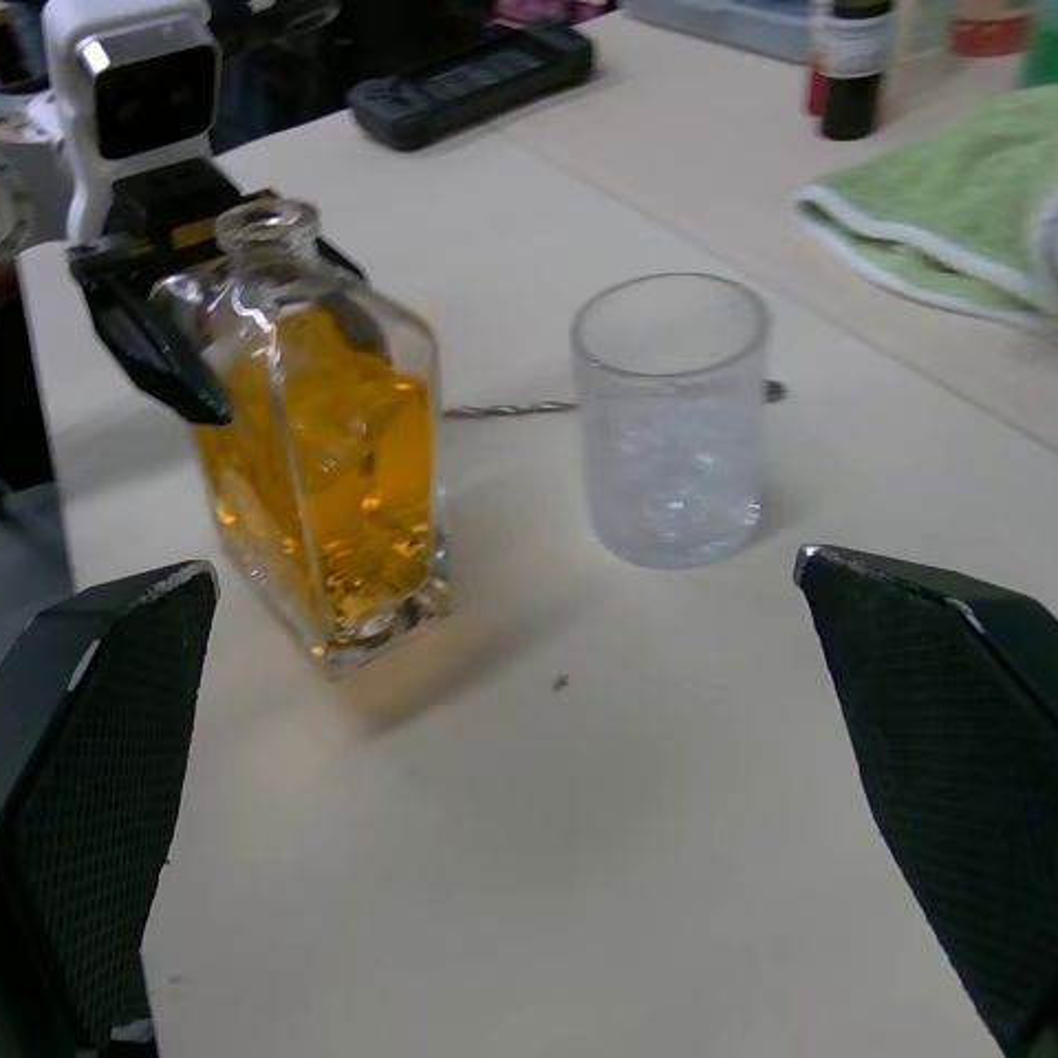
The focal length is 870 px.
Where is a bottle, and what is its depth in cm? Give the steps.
Position in the image: (327, 512)
Edge pixels: (262, 201), (383, 646)
Size in the image = √((383 − 262)² + (646 − 201)²) = 461 px
Physical size ≈ 15.6 cm
Distance from the camera = focal length × physical size / size in the image = 870 × 15.6 / 461 = 29.4 cm
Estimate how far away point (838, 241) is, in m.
0.473
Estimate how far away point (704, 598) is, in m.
0.333
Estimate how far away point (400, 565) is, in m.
0.296
